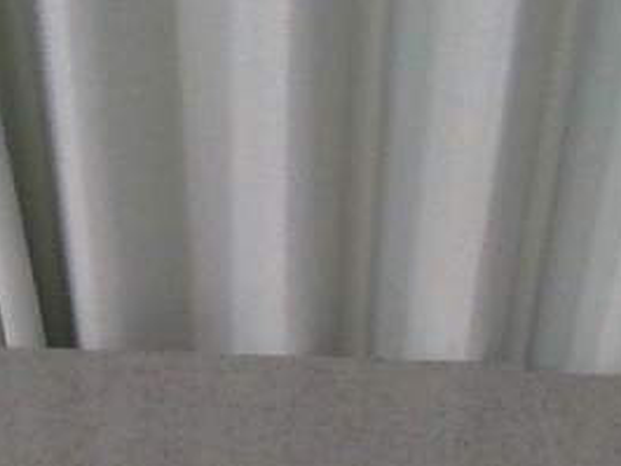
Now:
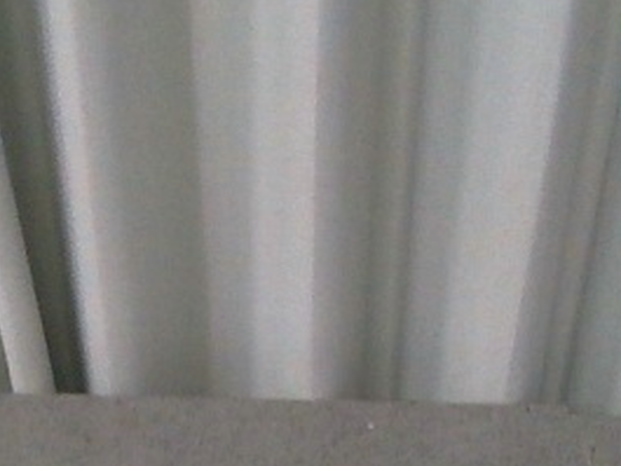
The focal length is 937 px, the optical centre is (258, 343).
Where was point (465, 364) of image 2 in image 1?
[429, 323]
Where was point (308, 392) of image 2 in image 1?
[282, 347]
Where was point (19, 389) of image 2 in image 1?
[12, 342]
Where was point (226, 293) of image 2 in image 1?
[206, 256]
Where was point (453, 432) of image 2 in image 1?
[415, 385]
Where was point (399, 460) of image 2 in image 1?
[363, 408]
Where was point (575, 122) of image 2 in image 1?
[529, 96]
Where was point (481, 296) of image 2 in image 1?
[443, 259]
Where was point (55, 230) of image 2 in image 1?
[47, 194]
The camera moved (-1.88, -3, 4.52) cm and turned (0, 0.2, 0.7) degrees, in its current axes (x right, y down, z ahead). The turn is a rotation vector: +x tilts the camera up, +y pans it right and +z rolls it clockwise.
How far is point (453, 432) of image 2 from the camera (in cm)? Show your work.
Same point in image 1: (415, 385)
Lens distortion: small
Corrected for the turn = (415, 385) rotated by (0, -0.2, -0.7) degrees = (412, 383)
Shift in y = 383 - 432 = -49 px
Pixels from centre = 383 - 343 = 40 px
Depth = (focal length · move down - pixels from centre · move ahead) / shift = (937 · (-3) - 40 · 4.52) / (-49) = (-2811 - 180.8) / (-49) = -2991.8 / (-49) = 61.1 cm
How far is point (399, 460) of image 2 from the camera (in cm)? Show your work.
Same point in image 1: (363, 408)
Lens distortion: small
Corrected for the turn = (363, 408) rotated by (0, -0.2, -0.7) degrees = (360, 407)
Shift in y = 407 - 460 = -53 px
Pixels from centre = 407 - 343 = 64 px
Depth = (focal length · move down - pixels from centre · move ahead) / shift = (937 · (-3) - 64 · 4.52) / (-53) = (-2811 - 289.28) / (-53) = -3100.28 / (-53) = 58.5 cm
